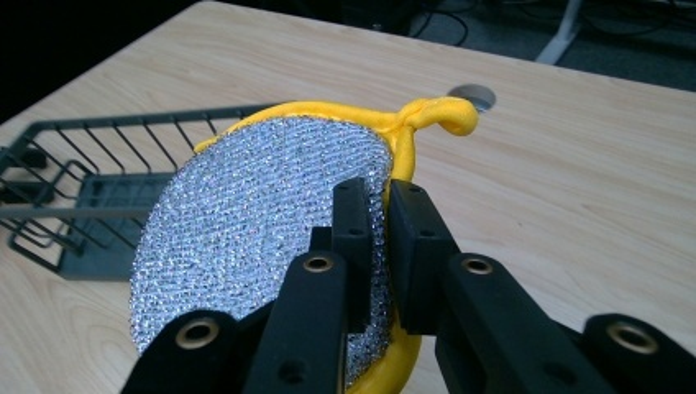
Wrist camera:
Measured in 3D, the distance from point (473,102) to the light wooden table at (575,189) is thirteen centimetres.
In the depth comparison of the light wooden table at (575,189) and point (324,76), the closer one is the light wooden table at (575,189).
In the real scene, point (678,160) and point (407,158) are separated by thirty centimetres, point to point.
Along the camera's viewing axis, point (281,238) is ten centimetres out.
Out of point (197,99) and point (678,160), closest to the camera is point (678,160).
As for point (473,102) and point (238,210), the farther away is point (473,102).
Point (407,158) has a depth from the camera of eleven centimetres.
